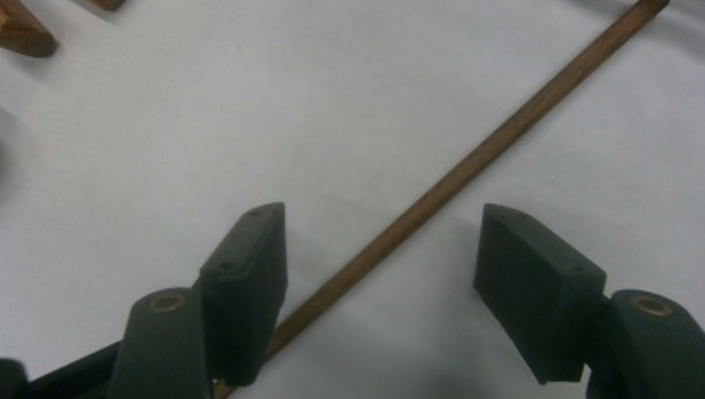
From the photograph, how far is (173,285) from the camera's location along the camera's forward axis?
0.377 ft

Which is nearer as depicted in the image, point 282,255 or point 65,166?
point 282,255

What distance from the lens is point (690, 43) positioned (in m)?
0.117

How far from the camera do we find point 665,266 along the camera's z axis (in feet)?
0.357

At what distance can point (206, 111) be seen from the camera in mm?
123

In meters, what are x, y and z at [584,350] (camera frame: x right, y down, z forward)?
(0.039, 0.025, 0.063)

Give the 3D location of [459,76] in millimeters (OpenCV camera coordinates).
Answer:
(33, -38, 120)

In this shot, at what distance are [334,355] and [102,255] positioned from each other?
78 millimetres

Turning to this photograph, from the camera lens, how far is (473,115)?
11.8 cm

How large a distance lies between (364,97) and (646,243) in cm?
9.3

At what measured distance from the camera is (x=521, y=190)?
114 millimetres

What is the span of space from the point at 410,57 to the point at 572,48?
5.0 centimetres

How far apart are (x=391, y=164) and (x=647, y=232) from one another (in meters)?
0.077

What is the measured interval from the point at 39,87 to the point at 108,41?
0.090ft

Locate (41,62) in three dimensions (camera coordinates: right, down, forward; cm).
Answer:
(-10.5, -4.6, 12.8)

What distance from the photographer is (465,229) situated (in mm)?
113

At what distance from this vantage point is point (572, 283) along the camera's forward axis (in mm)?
61

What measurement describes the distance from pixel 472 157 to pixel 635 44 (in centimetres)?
6.2

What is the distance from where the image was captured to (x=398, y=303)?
11.1cm

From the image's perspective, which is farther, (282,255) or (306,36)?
(306,36)
